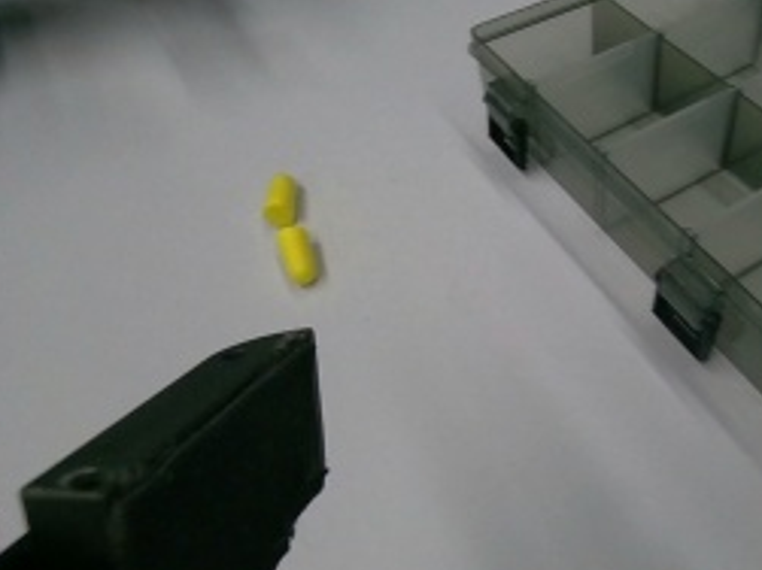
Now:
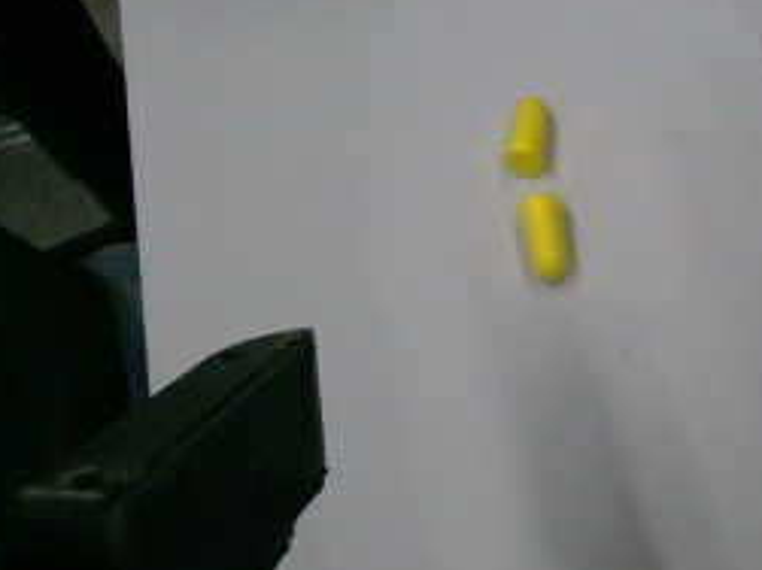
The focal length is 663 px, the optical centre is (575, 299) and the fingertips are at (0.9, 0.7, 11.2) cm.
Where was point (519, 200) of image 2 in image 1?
[277, 238]
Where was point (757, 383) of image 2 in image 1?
[463, 316]
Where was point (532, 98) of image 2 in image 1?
[281, 173]
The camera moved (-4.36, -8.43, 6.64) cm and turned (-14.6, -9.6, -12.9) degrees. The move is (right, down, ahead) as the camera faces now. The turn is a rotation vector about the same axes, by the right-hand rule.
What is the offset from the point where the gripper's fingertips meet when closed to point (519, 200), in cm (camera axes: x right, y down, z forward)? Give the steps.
In image 1: (277, 238)
Lens distortion: small
Corrected for the turn = (277, 238) rotated by (14.6, 9.6, 12.9) degrees = (427, 14)
Disparity in y = 14 - 200 = -186 px
Pixels from centre = 14 - 299 = -285 px
Depth = (focal length · move down - pixels from centre · move ahead) / disparity = (663 · (-8.43) - (-285) · 6.64) / (-186) = (-5589.09 - (-1892.4)) / (-186) = -3696.69 / (-186) = 19.9 cm
Right of the camera = (x - centre x) · depth / focal length = (519 - 575) · 19.9 / 663 = -1.7 cm
Down from the camera = (y - centre y) · depth / focal length = (200 - 299) · 19.9 / 663 = -3.0 cm
Offset = (right, down, depth) - fingertips = (-1.7, -3.0, 19.9) - (0.9, 0.7, 11.2) = (-2.6, -3.7, 8.7) cm
Between the fingers? no
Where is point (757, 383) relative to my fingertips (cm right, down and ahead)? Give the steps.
In image 1: (463, 316)
Lens distortion: small
Corrected for the turn = (463, 316) rotated by (14.6, 9.6, 12.9) degrees = (591, 133)
Disparity in y = 133 - 383 = -250 px
Pixels from centre = 133 - 299 = -166 px
Depth = (focal length · move down - pixels from centre · move ahead) / disparity = (663 · (-8.43) - (-166) · 6.64) / (-250) = (-5589.09 - (-1102.24)) / (-250) = -4486.85 / (-250) = 17.9 cm
Right of the camera = (x - centre x) · depth / focal length = (757 - 575) · 17.9 / 663 = 4.9 cm
Down from the camera = (y - centre y) · depth / focal length = (383 - 299) · 17.9 / 663 = 2.3 cm
Offset = (right, down, depth) - fingertips = (4.9, 2.3, 17.9) - (0.9, 0.7, 11.2) = (4.0, 1.6, 6.7) cm
Between the fingers? no
